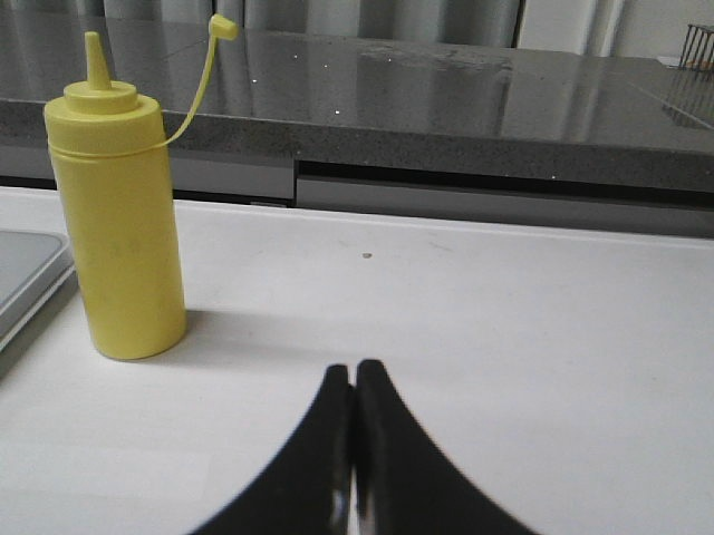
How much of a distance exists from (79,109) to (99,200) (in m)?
0.048

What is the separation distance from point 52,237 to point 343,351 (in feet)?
0.808

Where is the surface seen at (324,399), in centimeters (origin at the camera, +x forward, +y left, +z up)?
(10.0, 0.5, -2.6)

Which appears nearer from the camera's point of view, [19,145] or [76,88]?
[76,88]

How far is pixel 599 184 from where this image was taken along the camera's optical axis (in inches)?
23.01

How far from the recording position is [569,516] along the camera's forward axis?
28.5 cm

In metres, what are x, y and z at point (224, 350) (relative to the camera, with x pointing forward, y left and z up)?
(0.383, 0.090, -0.067)

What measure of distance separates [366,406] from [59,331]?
0.362 meters

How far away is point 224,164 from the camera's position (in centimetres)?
58.7

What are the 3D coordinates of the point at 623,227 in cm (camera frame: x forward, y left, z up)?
(59.4, -28.9, 2.9)

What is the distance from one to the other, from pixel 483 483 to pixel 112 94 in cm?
29.1

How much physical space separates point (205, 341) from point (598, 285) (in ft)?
1.106

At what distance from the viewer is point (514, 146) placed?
1.770ft

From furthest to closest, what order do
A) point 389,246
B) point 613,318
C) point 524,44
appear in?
1. point 524,44
2. point 389,246
3. point 613,318

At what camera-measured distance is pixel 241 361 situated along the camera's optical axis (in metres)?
0.375

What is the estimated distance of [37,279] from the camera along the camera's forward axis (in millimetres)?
387

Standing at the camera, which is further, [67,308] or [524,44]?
[524,44]

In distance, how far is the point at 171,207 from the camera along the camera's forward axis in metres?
0.343

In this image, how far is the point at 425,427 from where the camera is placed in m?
0.333

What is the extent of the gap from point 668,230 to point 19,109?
0.684 meters

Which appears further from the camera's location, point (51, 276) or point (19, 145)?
point (19, 145)

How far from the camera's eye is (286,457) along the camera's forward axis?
0.265 ft

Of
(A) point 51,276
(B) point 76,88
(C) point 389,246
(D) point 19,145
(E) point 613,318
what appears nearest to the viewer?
(B) point 76,88
